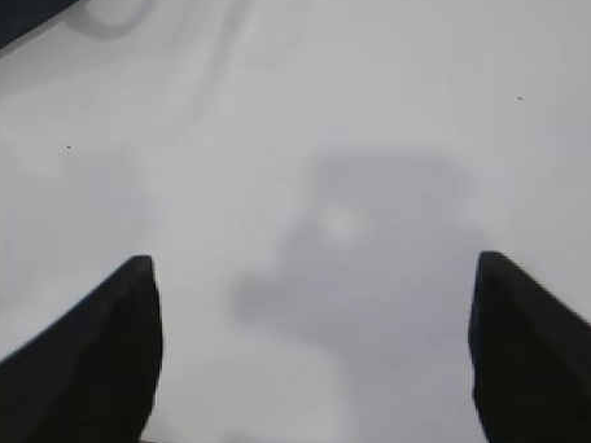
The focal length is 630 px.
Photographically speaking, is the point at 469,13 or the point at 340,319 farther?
the point at 469,13

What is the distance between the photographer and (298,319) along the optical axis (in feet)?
1.182

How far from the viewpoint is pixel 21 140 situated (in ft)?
1.306

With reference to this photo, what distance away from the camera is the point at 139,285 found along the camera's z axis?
10.8 centimetres

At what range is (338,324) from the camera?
0.361 meters

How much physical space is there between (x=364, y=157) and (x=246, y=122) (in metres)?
0.082

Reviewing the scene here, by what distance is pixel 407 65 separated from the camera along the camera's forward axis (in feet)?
1.521

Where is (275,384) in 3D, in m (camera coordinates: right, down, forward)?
(-0.010, 0.084, 0.342)

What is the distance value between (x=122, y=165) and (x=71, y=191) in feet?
0.108

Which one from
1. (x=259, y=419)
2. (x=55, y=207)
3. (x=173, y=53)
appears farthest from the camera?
(x=173, y=53)

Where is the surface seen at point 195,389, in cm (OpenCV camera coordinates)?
(-5.1, 8.5, 33.7)

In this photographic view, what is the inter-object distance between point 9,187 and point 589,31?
44.5 cm

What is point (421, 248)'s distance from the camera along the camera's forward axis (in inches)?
15.34

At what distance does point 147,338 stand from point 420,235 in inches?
11.77

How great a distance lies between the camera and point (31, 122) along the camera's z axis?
0.405m

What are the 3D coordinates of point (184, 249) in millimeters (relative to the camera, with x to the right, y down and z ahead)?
(-64, 16, 373)

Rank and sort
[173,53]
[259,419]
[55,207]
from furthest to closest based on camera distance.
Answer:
[173,53] → [55,207] → [259,419]

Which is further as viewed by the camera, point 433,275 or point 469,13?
point 469,13

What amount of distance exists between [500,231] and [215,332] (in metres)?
0.187

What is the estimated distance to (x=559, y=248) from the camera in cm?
40.0

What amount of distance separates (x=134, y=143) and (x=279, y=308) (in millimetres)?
142

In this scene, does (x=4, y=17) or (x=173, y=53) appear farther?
(x=173, y=53)

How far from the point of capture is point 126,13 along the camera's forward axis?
0.459 metres
